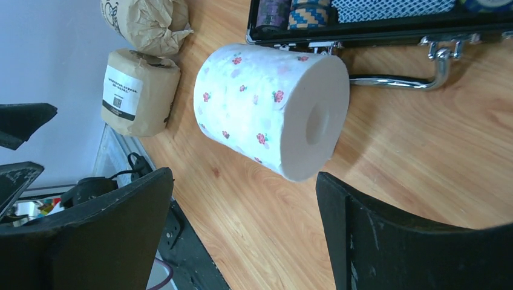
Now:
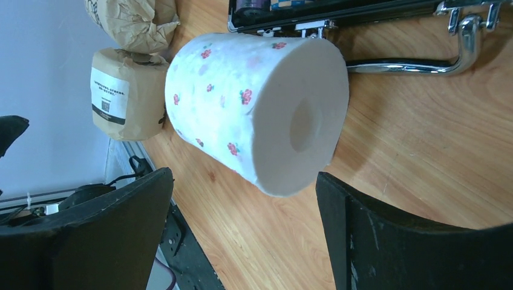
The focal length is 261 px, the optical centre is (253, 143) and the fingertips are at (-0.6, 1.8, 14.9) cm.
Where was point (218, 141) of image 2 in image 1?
[247, 132]
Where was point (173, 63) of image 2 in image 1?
[202, 66]
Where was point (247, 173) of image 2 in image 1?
[271, 159]
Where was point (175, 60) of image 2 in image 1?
[205, 63]
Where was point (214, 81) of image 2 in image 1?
[247, 83]
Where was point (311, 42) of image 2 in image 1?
[328, 58]
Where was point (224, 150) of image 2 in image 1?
[252, 140]
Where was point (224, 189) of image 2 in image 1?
[227, 183]
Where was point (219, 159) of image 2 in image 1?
[241, 149]
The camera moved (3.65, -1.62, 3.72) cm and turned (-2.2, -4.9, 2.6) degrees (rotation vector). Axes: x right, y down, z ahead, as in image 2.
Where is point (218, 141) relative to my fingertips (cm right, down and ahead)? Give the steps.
In image 1: (247, 132)
Lens distortion: small
Corrected for the turn = (247, 132) rotated by (2.2, 4.9, -2.6) degrees = (269, 122)
Disparity in x = 269 − 218 = 51 px
Pixels from centre = 269 − 253 = 16 px
Depth = (focal length × move right − pixels from centre × move ahead) ÷ disparity = (261 × 3.65 − 16 × 3.72) ÷ 51 = (952.65 − 59.52) ÷ 51 = 893.13 ÷ 51 = 17.5 cm
Right of the camera = (x − centre x) × depth ÷ focal length = (218 − 253) × 17.5 ÷ 261 = -2.3 cm
Down from the camera = (y − centre y) × depth ÷ focal length = (141 − 143) × 17.5 ÷ 261 = -0.1 cm
From the fingertips = (right, down, depth) − fingertips = (-2.3, -0.1, 17.5) − (-0.6, 1.8, 14.9) = (-1.7, -1.9, 2.6) cm
Between the fingers? no
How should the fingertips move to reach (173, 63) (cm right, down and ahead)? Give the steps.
In image 1: (202, 66)
Lens distortion: small
Corrected for the turn = (202, 66) rotated by (2.2, 4.9, -2.6) degrees = (221, 58)
Disparity in x = 221 − 173 = 48 px
Pixels from centre = 221 − 253 = -32 px
Depth = (focal length × move right − pixels from centre × move ahead) ÷ disparity = (261 × 3.65 − (-32) × 3.72) ÷ 48 = (952.65 − (-119.04)) ÷ 48 = 1071.69 ÷ 48 = 22.3 cm
Right of the camera = (x − centre x) × depth ÷ focal length = (173 − 253) × 22.3 ÷ 261 = -6.8 cm
Down from the camera = (y − centre y) × depth ÷ focal length = (63 − 143) × 22.3 ÷ 261 = -6.8 cm
From the fingertips = (right, down, depth) − fingertips = (-6.8, -6.8, 22.3) − (-0.6, 1.8, 14.9) = (-6.2, -8.6, 7.4) cm
Between the fingers? no
